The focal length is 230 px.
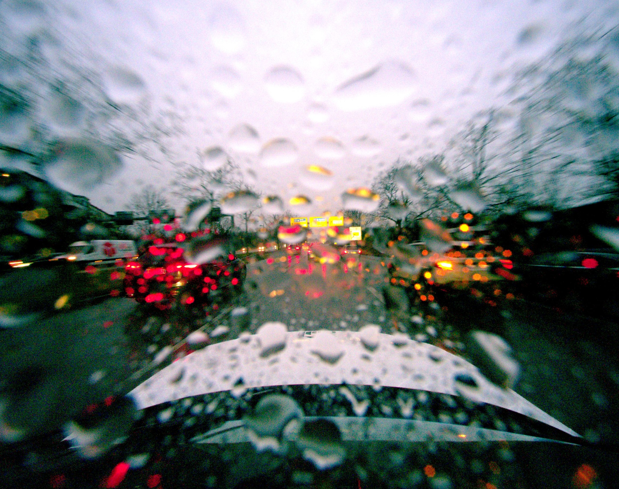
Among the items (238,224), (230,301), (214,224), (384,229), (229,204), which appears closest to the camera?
(230,301)

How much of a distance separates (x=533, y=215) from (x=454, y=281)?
1633 cm

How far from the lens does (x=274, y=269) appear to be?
4686cm

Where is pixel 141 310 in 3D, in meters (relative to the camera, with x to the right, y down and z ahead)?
(-3.47, 1.33, 4.66)

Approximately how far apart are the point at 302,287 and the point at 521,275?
43.7 m

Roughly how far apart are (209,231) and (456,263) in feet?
70.7

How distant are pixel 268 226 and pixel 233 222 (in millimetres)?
23615

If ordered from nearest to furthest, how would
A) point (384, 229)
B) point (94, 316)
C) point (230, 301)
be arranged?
1. point (94, 316)
2. point (230, 301)
3. point (384, 229)

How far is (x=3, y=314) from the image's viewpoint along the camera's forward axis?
15.7ft

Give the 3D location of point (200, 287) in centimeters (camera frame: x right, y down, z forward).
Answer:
(-267, 103, 546)

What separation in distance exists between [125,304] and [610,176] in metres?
20.1

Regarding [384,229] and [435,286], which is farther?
[384,229]

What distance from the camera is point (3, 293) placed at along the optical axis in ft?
26.1

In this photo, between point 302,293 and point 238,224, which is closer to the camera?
point 238,224

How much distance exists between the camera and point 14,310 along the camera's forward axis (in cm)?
503

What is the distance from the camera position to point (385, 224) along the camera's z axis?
4615 centimetres

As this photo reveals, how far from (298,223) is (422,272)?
4219 centimetres

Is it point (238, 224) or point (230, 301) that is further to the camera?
point (238, 224)

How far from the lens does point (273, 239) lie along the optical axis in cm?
4719

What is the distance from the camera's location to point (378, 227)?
46.6 m

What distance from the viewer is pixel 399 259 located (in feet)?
25.8

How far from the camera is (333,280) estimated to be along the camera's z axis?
47428 mm

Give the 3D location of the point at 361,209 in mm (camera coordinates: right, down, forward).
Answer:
(9622, -6792, 46846)
